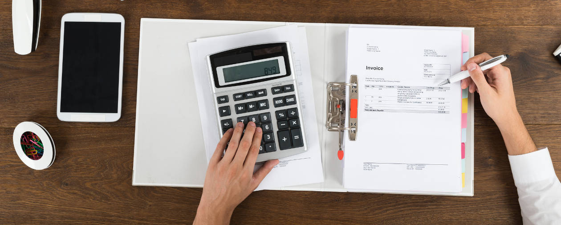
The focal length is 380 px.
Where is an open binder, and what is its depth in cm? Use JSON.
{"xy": [185, 122], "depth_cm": 70.4}
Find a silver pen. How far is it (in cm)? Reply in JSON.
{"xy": [481, 65], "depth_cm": 65.7}
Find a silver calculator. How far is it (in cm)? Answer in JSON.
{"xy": [259, 96], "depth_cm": 66.5}
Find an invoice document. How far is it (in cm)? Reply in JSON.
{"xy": [405, 110], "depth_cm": 68.9}
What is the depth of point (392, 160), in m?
0.689
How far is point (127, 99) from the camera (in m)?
0.708
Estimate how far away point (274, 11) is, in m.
0.710
